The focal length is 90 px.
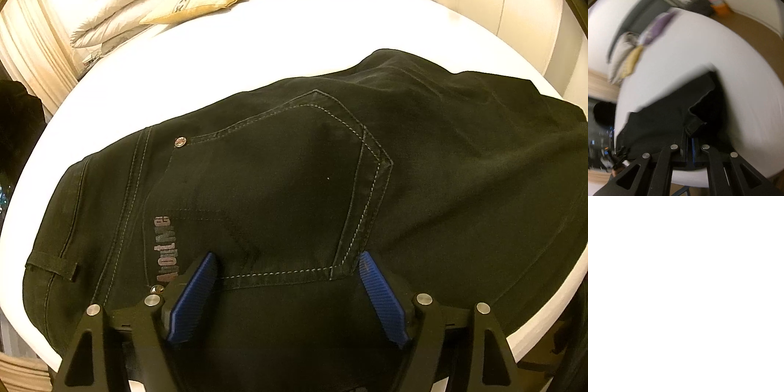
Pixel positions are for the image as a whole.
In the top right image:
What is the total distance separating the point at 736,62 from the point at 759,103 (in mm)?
96

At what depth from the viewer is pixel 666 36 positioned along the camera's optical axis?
1.739 feet

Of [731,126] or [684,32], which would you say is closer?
[731,126]

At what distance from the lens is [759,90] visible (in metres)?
0.121

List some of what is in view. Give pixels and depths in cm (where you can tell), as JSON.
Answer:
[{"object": "pants", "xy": [658, 120]}, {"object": "bed", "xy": [741, 98], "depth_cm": 13.9}]

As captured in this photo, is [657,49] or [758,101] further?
[657,49]

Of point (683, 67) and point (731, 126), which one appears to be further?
point (683, 67)

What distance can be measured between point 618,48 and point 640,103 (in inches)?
57.68

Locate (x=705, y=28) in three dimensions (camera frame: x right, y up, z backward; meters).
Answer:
(0.070, 0.273, -0.283)

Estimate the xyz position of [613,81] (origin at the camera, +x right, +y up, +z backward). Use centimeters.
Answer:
(-155.0, 39.1, -151.6)

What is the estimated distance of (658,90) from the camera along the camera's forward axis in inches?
12.92

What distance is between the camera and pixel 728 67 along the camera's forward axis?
17.3cm

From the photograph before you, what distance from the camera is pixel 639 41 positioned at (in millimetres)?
1261

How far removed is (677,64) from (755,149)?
0.311 metres

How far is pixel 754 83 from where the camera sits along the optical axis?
129mm

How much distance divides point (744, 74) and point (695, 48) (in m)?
0.184

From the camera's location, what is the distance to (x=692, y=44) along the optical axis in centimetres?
28.9

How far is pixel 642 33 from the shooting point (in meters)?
1.398
